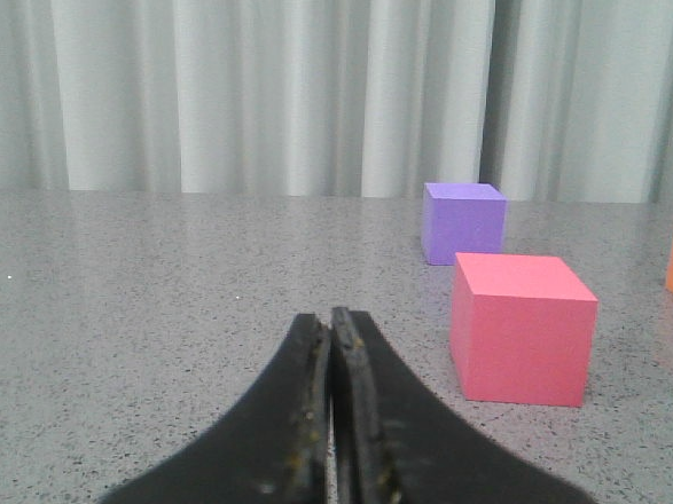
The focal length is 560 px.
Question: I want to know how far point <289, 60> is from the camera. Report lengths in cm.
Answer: 66.3

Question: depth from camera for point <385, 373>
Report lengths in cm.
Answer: 9.2

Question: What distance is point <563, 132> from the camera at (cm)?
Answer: 71.5

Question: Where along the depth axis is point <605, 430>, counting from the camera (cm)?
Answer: 28.1

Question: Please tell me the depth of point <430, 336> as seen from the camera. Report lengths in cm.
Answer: 36.5

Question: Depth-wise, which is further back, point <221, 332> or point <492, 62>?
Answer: point <492, 62>

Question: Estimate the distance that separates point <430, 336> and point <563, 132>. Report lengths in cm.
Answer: 46.6

